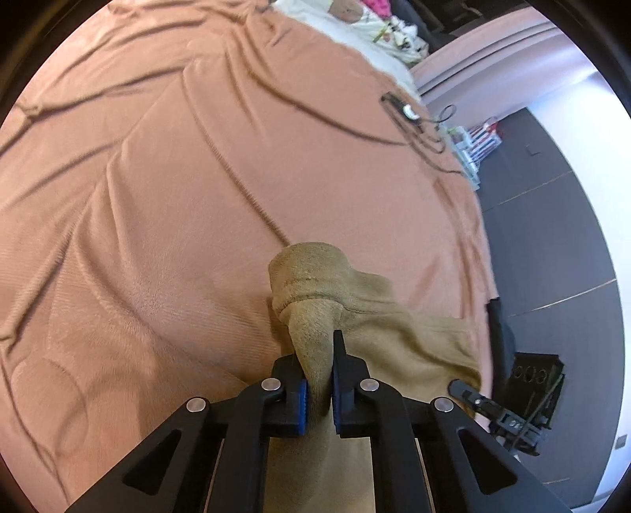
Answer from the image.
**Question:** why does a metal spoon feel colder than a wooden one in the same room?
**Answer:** Metal conducts heat away from your hand faster than wood does, so it feels colder at the same temperature.

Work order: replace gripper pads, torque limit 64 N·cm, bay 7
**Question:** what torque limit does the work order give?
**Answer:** The torque limit is 64 N·cm.

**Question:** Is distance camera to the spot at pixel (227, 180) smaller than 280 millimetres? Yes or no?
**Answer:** Yes

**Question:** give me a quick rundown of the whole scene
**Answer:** A black two-jaw gripper is pinching a khaki piece of fabric over a wrinkled peach cover. A cable lies across the far part of the cover, with some other fabrics beyond it. Grey floor tiles and another small black device are visible on the right.

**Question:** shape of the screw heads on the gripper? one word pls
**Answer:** Round

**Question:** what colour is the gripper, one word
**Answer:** Black

